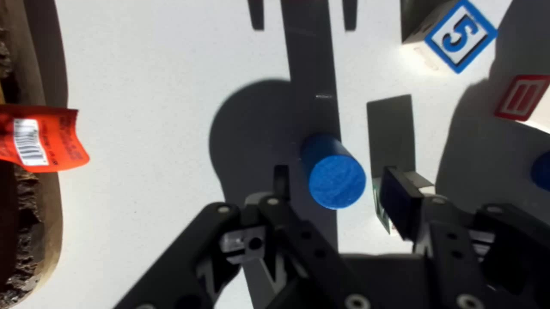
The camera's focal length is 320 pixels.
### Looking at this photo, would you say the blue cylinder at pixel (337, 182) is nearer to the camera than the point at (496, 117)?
yes

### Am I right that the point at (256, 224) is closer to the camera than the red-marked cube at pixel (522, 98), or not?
yes

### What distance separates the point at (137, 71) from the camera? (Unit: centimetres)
It's roughly 20.1 centimetres from the lens.

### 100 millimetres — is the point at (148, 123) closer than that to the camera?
no

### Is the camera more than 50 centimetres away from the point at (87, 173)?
no

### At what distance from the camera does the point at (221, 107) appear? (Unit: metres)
That's 0.207 metres.

